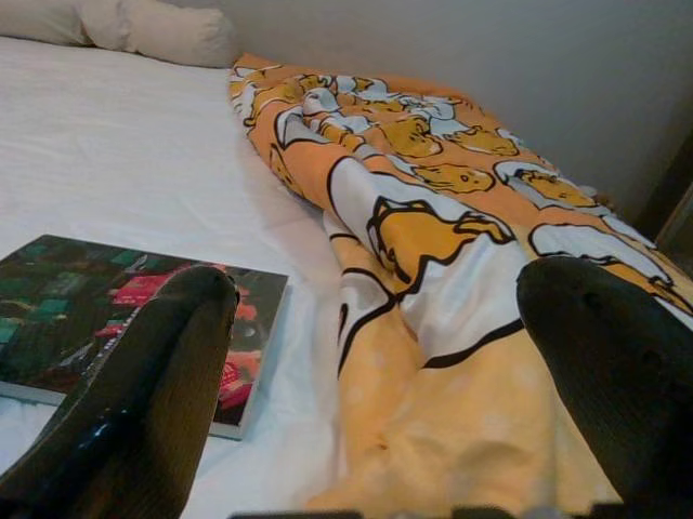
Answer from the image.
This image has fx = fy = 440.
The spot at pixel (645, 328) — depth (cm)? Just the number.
6.8
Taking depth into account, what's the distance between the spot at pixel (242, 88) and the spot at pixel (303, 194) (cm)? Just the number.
50.1
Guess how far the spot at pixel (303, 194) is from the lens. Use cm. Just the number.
46.3
